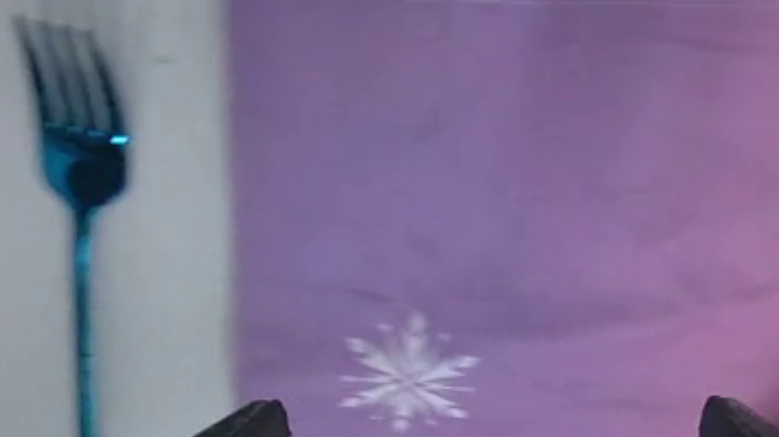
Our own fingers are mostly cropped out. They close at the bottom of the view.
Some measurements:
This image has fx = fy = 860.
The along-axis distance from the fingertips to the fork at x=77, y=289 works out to 8.4 centimeters.
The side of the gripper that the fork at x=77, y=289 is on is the left.
